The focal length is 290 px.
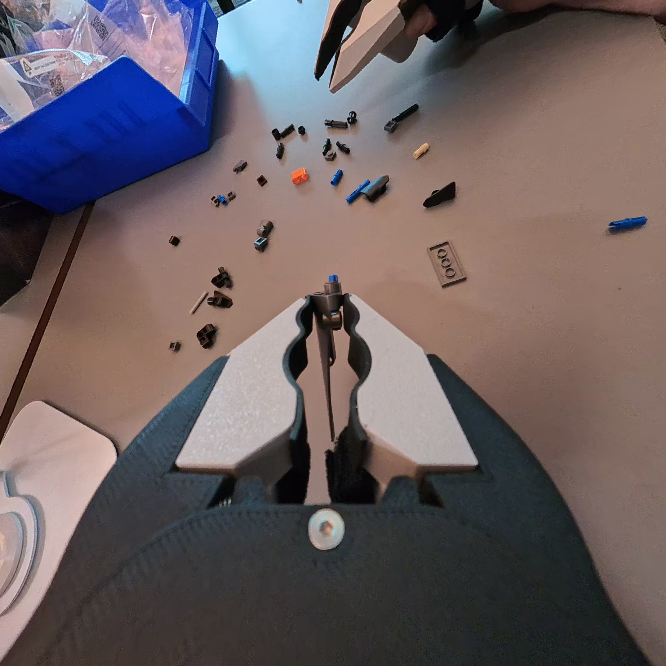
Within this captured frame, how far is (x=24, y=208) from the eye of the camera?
0.385 meters

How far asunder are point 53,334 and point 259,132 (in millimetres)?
325

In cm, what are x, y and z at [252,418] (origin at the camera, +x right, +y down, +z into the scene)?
(-2.0, 2.1, 7.3)

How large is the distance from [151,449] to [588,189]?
260 millimetres

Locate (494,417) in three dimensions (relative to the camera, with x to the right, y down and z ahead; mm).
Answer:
(41, 21, 75)

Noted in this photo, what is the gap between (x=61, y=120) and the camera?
283 millimetres

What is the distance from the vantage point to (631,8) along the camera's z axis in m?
0.207

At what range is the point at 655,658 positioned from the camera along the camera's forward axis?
0.120 m

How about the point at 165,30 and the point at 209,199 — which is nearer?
the point at 209,199

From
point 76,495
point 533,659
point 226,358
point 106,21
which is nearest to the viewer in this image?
point 533,659

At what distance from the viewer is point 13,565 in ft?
0.746

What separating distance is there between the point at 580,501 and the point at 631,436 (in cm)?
4.0

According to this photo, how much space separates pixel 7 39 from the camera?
1.282ft

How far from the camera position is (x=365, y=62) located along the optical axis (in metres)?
0.213

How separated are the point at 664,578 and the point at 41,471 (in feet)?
1.390

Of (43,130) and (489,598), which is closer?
(489,598)

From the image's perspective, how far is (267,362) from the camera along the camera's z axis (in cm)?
9.1

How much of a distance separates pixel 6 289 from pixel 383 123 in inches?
19.84

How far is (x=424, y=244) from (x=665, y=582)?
201 millimetres

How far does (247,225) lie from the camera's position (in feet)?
0.905

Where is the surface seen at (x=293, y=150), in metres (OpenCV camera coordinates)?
(-0.040, -0.184, 0.287)

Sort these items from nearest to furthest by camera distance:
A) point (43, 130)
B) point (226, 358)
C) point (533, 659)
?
point (533, 659)
point (226, 358)
point (43, 130)

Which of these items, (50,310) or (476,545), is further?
(50,310)
